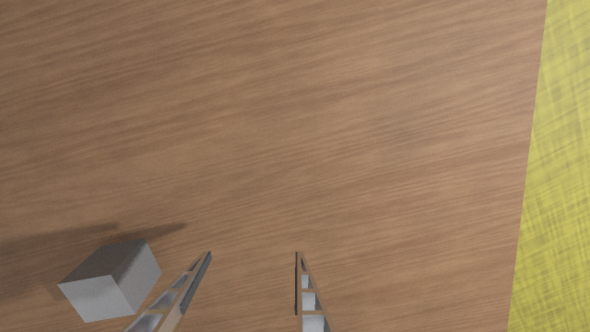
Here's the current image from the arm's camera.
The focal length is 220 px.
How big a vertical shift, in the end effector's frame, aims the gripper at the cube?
down: 44 millimeters
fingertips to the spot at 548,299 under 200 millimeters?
no
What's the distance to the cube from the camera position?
about 158 millimeters
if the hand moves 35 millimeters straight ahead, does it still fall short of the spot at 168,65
yes
